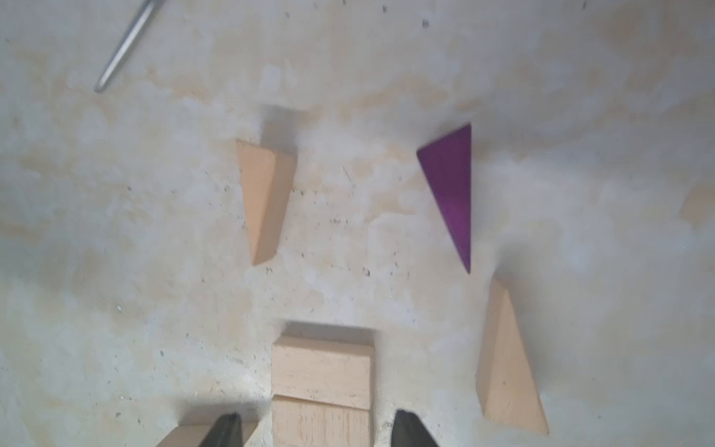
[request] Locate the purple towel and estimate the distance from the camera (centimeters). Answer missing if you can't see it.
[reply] missing
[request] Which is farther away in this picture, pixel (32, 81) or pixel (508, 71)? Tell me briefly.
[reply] Probably pixel (32, 81).
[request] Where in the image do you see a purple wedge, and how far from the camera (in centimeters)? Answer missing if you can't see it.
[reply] (451, 191), 16.5 centimetres
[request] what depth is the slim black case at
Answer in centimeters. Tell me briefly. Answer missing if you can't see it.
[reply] missing
